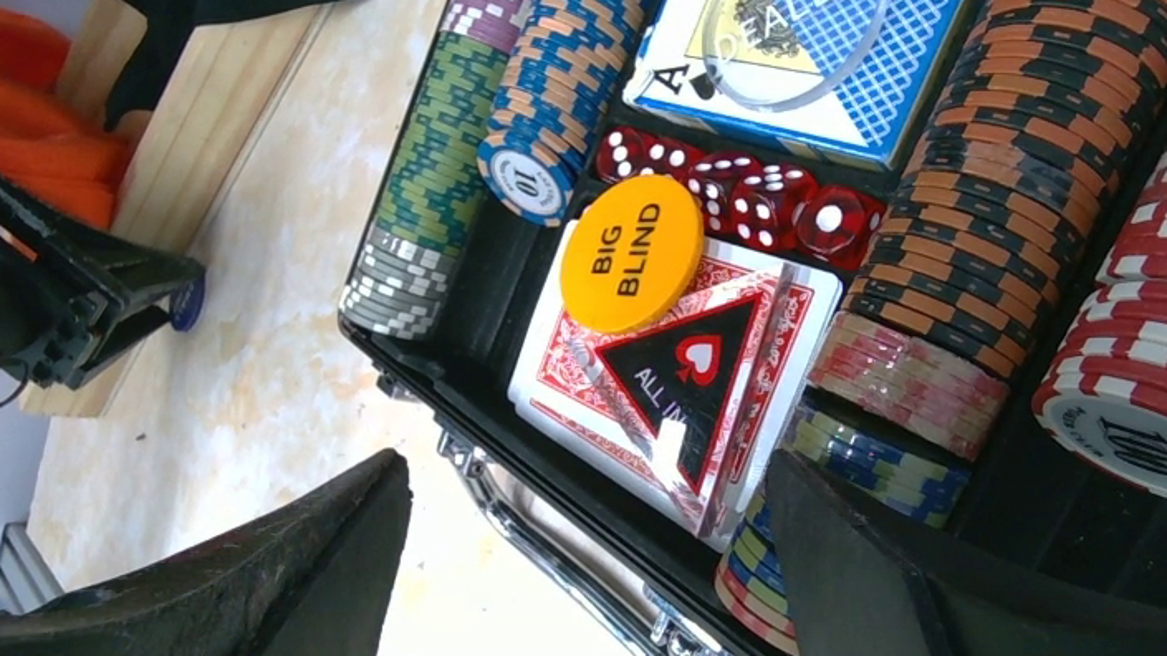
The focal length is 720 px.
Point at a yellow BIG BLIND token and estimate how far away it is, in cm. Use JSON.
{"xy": [633, 255], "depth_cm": 20.1}
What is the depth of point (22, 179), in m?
0.414
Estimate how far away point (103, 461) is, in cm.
54.5
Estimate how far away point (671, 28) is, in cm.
21.4
